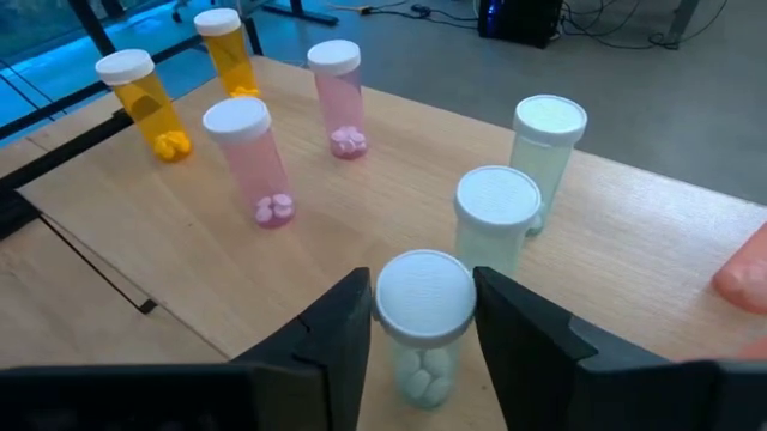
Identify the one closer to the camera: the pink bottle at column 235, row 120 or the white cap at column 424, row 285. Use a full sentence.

Between the pink bottle at column 235, row 120 and the white cap at column 424, row 285, the lens is nearest to the white cap.

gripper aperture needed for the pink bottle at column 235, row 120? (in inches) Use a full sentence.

The estimated width of the pink bottle at column 235, row 120 is 0.9 inches.

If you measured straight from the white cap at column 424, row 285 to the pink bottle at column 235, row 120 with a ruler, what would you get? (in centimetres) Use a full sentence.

As the crow flies, the white cap at column 424, row 285 to the pink bottle at column 235, row 120 is 10.7 centimetres.

